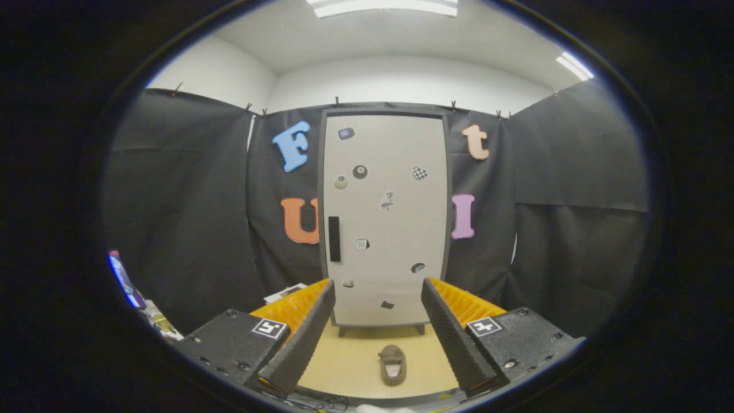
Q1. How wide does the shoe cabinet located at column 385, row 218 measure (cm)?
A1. About 38.9 centimetres.

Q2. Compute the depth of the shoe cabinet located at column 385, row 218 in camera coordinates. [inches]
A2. Estimated at 20.8 inches.

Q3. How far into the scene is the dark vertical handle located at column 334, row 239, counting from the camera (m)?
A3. 0.529 metres.

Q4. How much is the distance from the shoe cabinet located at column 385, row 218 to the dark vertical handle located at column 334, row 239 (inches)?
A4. Roughly 6.4 inches.

